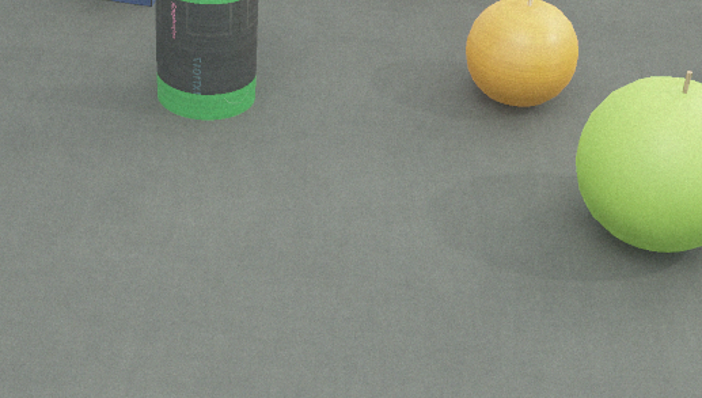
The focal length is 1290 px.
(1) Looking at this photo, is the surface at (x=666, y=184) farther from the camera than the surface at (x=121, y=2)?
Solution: No.
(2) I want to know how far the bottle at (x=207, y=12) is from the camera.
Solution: 63.3 cm.
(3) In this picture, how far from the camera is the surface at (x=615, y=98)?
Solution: 58.1 cm.
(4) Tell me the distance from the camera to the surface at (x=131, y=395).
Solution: 50.0 cm.
